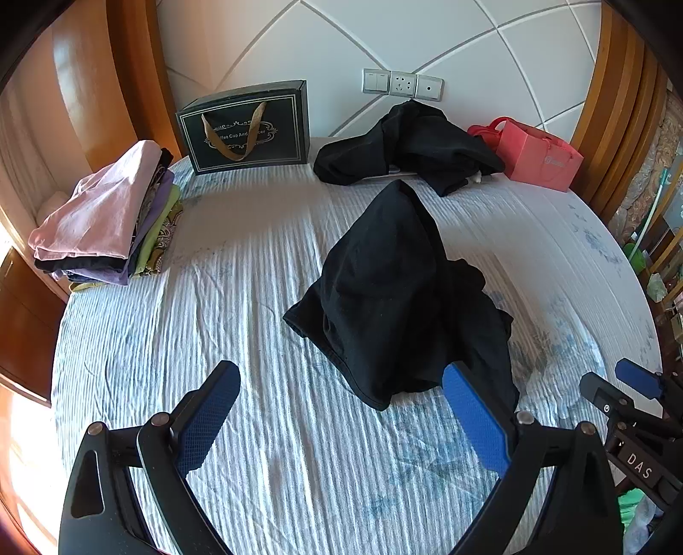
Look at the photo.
(1) Along the viewing direction, how far away is the spot at (403, 128)?
A. 708 millimetres
B. 1132 millimetres
C. 443 millimetres
Solution: C
(2) Could you estimate how far the spot at (478, 84) is from the camera?
A. 555 millimetres
B. 867 millimetres
Solution: A
(3) Taking the spot at (512, 356) as the reference, how far behind it is the spot at (354, 143) in depth?
A. 34 millimetres
B. 61 millimetres
C. 189 millimetres
D. 107 millimetres
Solution: C
(4) So which is further, the spot at (332, 327) or the spot at (473, 109)?
A. the spot at (332, 327)
B. the spot at (473, 109)
Solution: B
(5) Report the depth value at the spot at (118, 220).
A. 266 millimetres
B. 58 millimetres
C. 124 millimetres
Solution: A
(6) Using depth, how far is the spot at (332, 327) from the spot at (473, 109)?
A. 866 millimetres
B. 1380 millimetres
C. 3507 millimetres
D. 2200 millimetres
Solution: A
(7) What's the distance between the spot at (403, 128) and the spot at (512, 356)?
A. 454 millimetres
B. 281 millimetres
Solution: A
